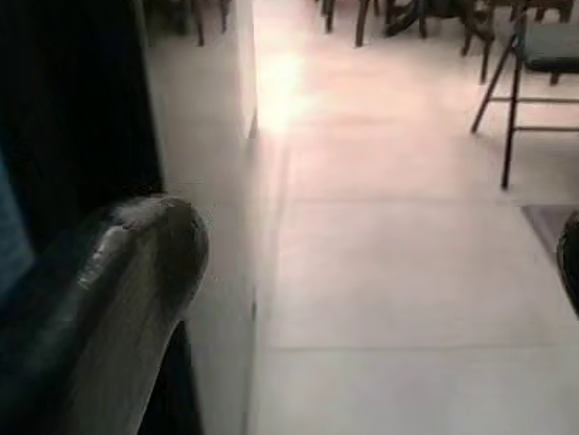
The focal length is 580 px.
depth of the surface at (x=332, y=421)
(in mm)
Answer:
About 910 mm
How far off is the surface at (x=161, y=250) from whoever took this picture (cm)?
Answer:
About 8.7 cm
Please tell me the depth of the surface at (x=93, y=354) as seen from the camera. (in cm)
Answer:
About 6.6 cm
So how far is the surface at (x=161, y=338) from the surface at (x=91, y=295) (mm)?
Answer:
About 24 mm
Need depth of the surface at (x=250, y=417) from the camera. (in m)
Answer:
About 0.935 m
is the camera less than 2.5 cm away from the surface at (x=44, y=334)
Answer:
No
